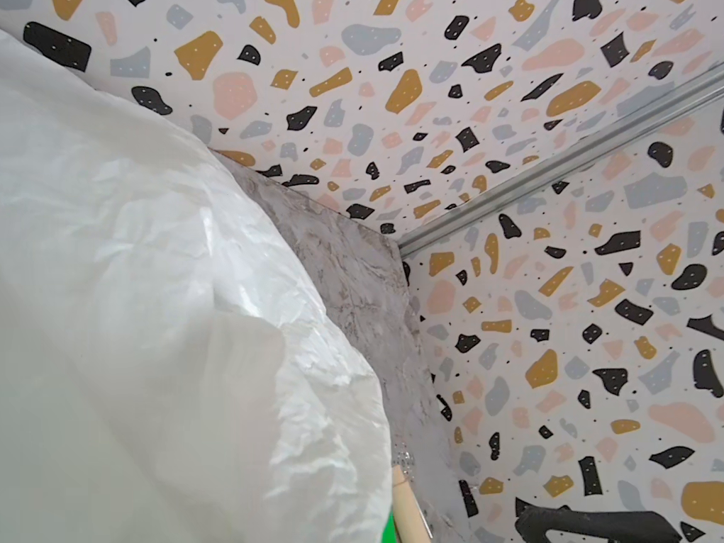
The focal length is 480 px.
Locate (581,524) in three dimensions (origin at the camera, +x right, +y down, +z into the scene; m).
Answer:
(0.112, 0.125, 0.260)

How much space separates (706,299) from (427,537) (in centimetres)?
50.1

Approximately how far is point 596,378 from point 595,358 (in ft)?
0.097

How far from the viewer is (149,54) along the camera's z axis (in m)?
0.457

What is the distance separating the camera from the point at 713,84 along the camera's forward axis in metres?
0.758

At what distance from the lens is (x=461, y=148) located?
0.753m

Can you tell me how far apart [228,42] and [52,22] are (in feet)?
0.515

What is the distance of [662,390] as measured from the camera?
0.749m

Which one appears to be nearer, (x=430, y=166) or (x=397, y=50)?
(x=397, y=50)

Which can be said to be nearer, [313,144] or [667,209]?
[313,144]

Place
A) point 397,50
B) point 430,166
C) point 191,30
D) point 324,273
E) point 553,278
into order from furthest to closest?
point 553,278, point 430,166, point 324,273, point 397,50, point 191,30

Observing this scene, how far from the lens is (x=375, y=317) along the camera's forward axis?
0.742 meters

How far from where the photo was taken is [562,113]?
750 mm

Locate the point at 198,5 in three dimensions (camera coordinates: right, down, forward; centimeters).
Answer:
(-15.1, -22.2, 43.5)

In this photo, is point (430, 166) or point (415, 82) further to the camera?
point (430, 166)

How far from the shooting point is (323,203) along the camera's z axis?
776 millimetres

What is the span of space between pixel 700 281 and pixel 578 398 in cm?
21.9

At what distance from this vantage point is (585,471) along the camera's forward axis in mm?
767

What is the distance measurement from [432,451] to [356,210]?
38.2 centimetres

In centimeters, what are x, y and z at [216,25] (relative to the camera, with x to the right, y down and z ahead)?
(-14.1, -21.5, 45.7)

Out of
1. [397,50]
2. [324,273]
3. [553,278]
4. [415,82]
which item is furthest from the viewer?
[553,278]

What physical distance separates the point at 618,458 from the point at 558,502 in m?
0.108

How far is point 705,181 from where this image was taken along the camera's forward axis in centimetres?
76.9
